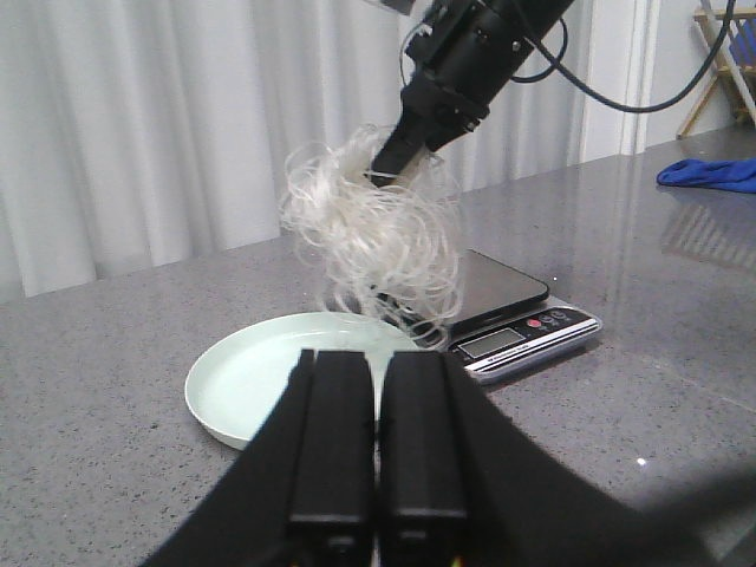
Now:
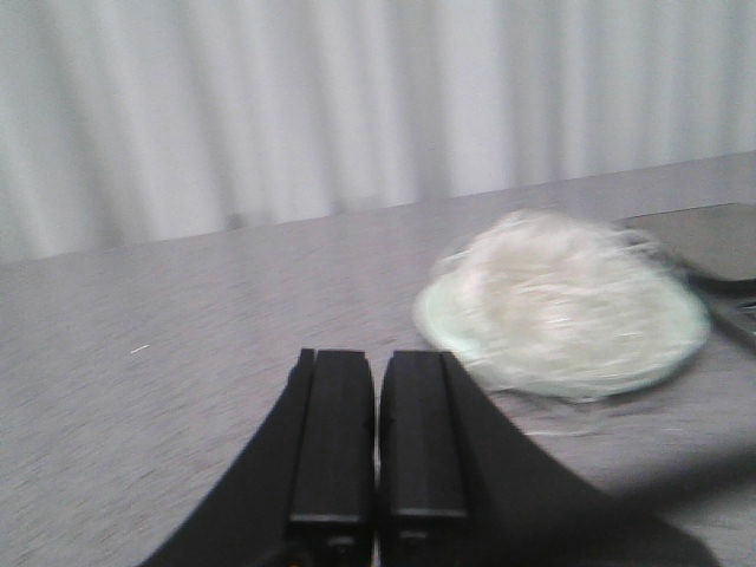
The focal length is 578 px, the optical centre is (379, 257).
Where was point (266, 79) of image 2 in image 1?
out of view
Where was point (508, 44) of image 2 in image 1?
[260, 106]
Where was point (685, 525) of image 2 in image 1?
hidden
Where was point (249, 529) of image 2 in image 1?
on the gripper
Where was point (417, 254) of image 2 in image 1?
[186, 320]
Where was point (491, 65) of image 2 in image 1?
[246, 126]
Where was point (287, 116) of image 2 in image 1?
[27, 182]
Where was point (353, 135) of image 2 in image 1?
[108, 196]
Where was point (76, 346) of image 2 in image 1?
out of view
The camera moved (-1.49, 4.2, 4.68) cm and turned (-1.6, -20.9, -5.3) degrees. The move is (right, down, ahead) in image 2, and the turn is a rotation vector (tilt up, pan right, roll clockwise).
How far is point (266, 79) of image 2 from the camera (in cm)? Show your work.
In image 1: out of view, so can't triangulate
Depth by eye ≈ 67.3 cm
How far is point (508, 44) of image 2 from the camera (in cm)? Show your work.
In image 1: (260, 106)
Lens distortion: small
With the camera's turn undone = (260, 106) rotated by (1.6, 20.9, 5.3) degrees = (488, 88)
Shift in y = 88 - 44 = 44 px
Pixels from centre = 88 - 257 = -169 px
Depth = (focal length * move down - pixels from centre * move ahead) / shift = (578 * 4.2 - (-169) * 4.68) / 44 = (2427.6 - (-790.92)) / 44 = 3218.52 / 44 = 73.1 cm
